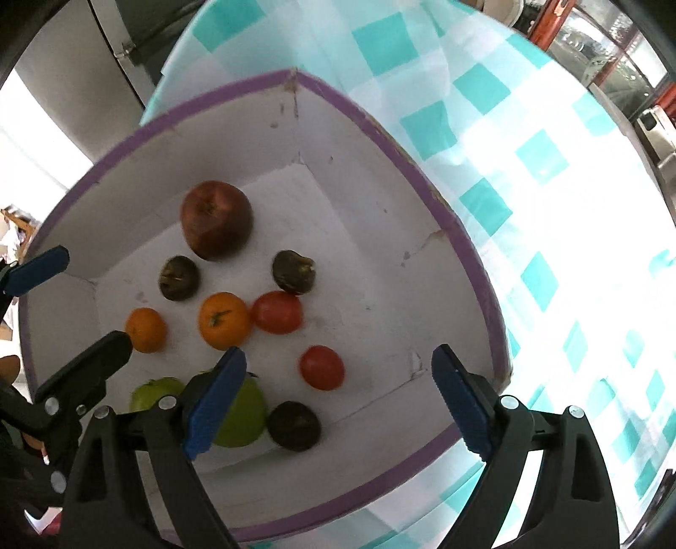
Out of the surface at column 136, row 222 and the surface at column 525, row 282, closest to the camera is the surface at column 136, row 222.
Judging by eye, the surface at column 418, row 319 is 18.6 cm from the camera.
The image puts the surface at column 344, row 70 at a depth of 17.5 cm.
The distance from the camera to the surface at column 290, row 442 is 15.9 cm.
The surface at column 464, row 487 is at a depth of 18.1 cm.
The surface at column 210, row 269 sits 21.5 cm from the camera.
